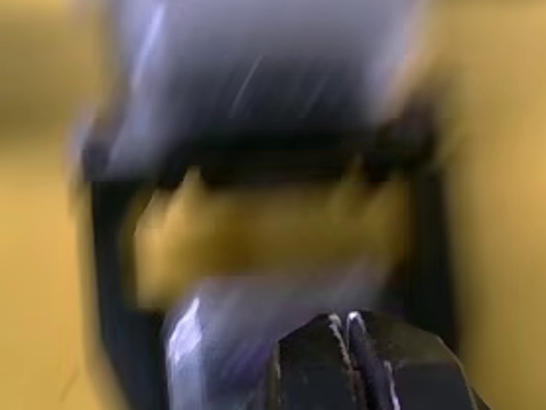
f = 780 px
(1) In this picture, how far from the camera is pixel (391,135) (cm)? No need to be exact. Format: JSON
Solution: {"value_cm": 16}
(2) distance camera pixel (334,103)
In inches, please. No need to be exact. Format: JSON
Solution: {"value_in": 6}
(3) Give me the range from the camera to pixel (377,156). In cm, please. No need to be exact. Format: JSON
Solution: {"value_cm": 16}
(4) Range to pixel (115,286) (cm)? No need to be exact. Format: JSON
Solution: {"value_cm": 17}
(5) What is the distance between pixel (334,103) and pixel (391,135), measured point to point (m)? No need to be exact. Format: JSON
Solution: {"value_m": 0.02}
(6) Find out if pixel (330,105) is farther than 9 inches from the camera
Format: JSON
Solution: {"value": false}
